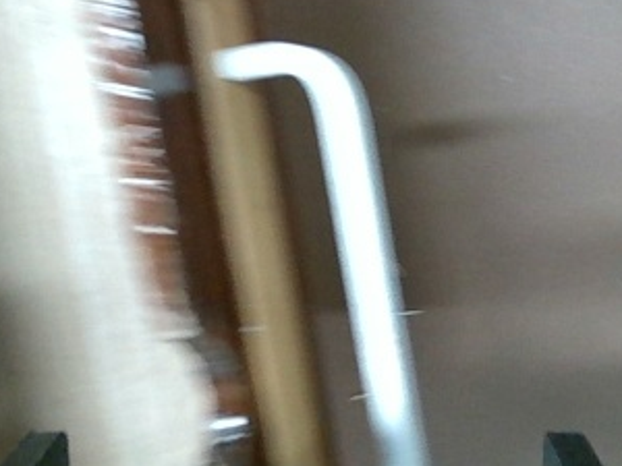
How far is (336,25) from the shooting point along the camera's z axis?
341mm

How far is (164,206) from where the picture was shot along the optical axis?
17.6 centimetres

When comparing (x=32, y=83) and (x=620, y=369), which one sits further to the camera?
(x=620, y=369)

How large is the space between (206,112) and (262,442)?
0.261 ft

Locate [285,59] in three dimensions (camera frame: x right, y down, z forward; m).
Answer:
(-0.006, -0.042, 0.193)

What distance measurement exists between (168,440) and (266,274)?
7.4 cm

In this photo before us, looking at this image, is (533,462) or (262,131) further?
(533,462)

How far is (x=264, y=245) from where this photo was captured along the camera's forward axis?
0.199m

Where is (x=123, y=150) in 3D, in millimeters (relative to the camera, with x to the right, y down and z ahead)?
(-40, -18, 172)

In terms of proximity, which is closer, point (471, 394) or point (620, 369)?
point (620, 369)

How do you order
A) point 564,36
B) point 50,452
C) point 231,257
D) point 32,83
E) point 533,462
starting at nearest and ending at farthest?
1. point 50,452
2. point 231,257
3. point 32,83
4. point 564,36
5. point 533,462

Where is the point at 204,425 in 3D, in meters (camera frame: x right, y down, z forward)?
(-0.024, 0.043, 0.189)

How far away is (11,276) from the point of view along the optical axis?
0.245 metres

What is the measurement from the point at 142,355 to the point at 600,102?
0.651ft

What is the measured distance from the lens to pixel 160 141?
17.6 cm

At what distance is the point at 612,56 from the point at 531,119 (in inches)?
1.58

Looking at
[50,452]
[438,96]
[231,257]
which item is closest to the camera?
[50,452]

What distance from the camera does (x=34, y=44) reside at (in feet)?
0.752

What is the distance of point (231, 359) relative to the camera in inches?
7.51

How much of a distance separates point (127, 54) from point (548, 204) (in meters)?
0.210

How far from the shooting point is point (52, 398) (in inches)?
9.82

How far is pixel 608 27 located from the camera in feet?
0.996

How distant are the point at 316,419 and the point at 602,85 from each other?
0.603 ft
